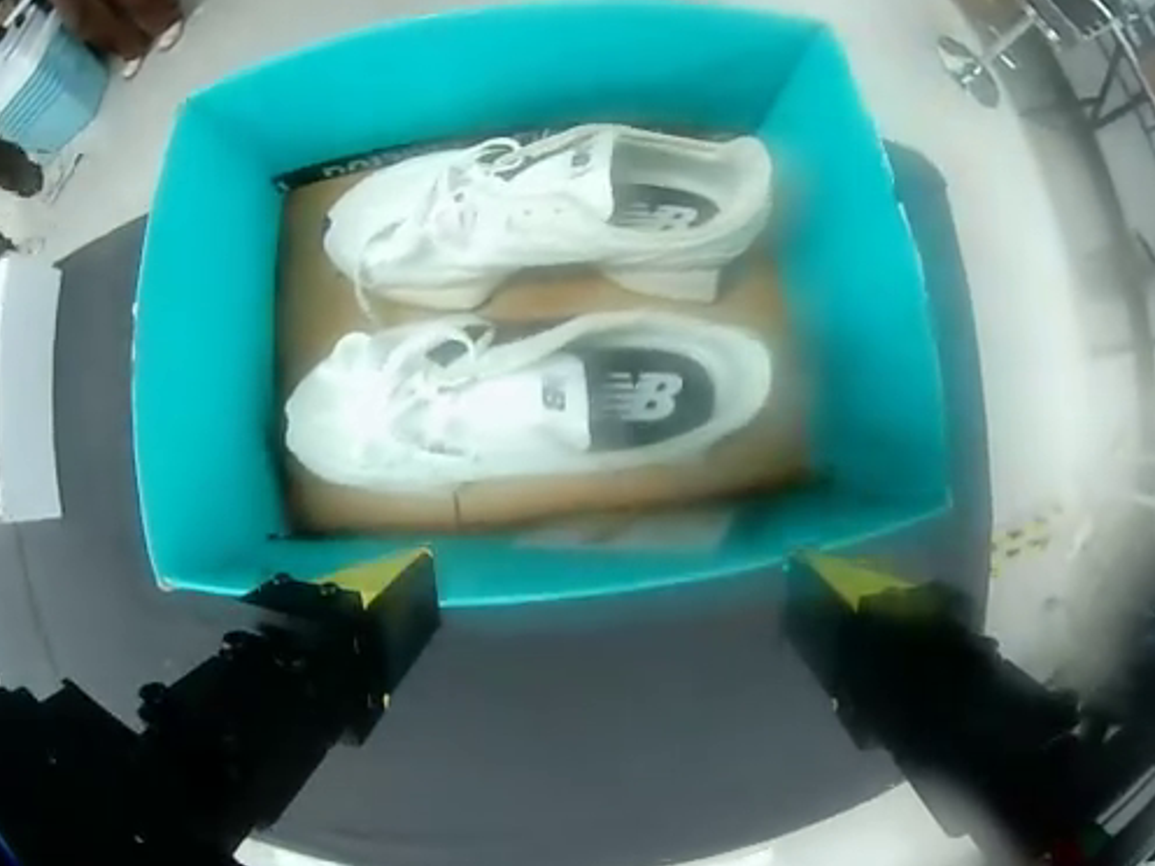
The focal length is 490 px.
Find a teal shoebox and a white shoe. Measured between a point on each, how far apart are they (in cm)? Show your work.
Teal shoebox: at (709, 68), depth ≈ 26.4 cm
White shoe: at (450, 401), depth ≈ 23.8 cm
Offset across the image ≈ 25.4 cm
Depth offset = 26.4 − 23.8 = 2.6 cm
Total distance = √(offset across the image² + depth offset²) = √(25.4² + 2.6²) = 25.5 cm
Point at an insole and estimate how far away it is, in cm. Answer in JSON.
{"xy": [650, 394], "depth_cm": 29.1}
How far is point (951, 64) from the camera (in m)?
1.348
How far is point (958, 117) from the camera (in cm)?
132.3
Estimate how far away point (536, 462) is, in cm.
24.1
